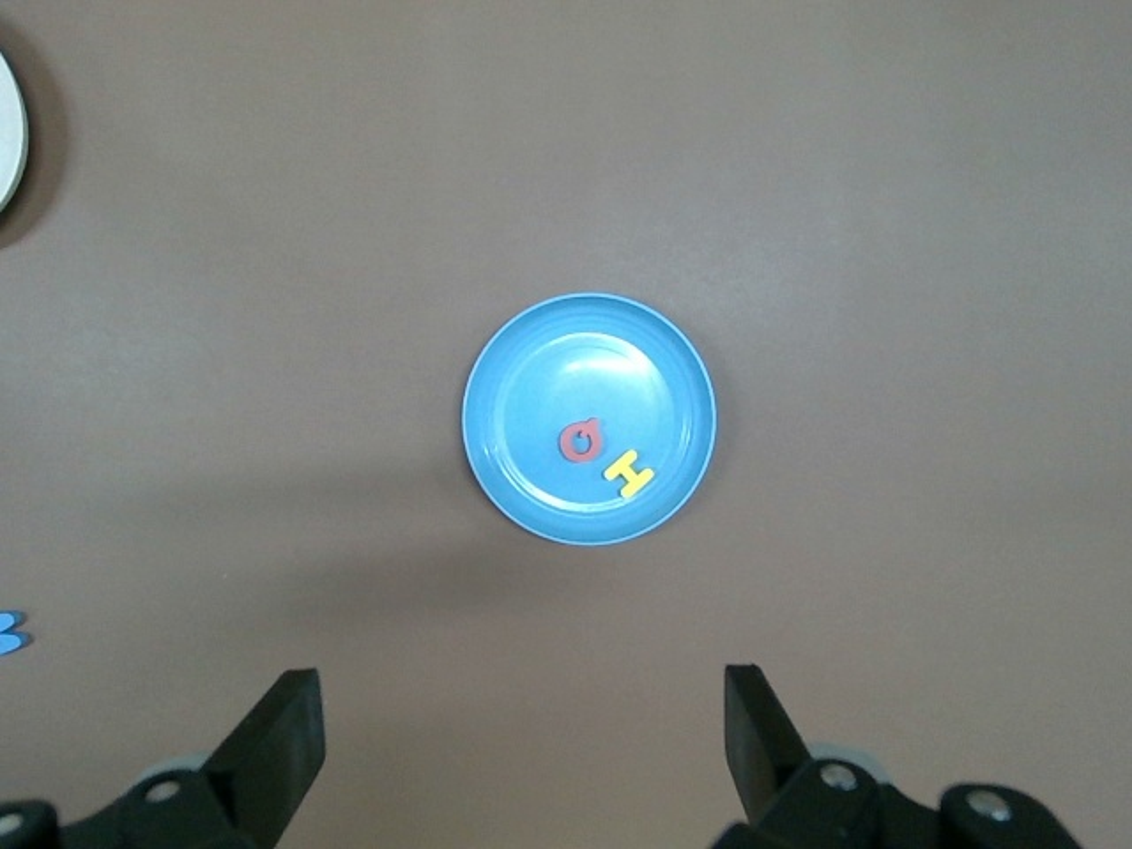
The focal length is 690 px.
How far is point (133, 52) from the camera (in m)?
0.532
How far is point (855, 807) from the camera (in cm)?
9.7
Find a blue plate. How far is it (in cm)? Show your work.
Pixel: (588, 398)
Endpoints: (462, 419), (715, 419)
Apparent span = 715 - 462 = 253 px
Actual span: about 19.7 cm
Distance = focal length * actual span / apparent span = 690 * 19.7 / 253 = 53.7 cm
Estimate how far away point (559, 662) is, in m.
0.576
